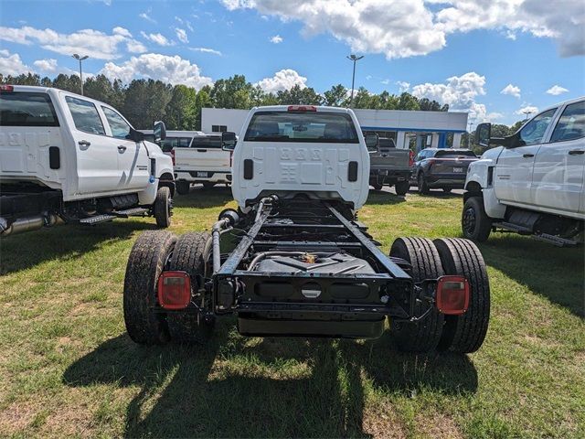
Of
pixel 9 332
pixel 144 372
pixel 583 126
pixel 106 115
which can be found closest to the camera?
pixel 144 372

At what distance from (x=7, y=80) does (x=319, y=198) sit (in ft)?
249

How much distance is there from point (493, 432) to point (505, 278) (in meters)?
3.21

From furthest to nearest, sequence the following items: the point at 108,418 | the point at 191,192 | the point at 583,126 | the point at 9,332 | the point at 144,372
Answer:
the point at 191,192 > the point at 583,126 > the point at 9,332 > the point at 144,372 > the point at 108,418

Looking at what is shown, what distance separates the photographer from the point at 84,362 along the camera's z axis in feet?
9.50

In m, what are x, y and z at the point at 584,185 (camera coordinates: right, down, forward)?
(3.36, -0.39, 4.64)

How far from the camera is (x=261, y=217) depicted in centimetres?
432

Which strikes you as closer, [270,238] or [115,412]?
[115,412]

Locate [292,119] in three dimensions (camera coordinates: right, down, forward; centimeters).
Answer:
(1, -142, 571)

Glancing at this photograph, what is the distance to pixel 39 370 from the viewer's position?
9.14 ft

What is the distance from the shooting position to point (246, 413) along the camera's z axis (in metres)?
2.36

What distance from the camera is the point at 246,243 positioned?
3.12 metres

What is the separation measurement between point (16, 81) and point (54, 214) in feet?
283

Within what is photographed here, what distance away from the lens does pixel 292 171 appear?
5473mm

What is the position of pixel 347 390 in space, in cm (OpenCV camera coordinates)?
(35, 109, 259)

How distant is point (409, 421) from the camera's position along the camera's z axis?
2.33 m

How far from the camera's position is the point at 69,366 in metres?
2.84

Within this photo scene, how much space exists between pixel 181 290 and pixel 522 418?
2.18 meters

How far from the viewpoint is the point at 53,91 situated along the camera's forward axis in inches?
211

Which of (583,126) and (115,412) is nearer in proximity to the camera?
(115,412)

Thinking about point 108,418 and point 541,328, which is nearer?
point 108,418

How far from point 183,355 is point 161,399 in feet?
1.59

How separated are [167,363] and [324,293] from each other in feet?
4.28
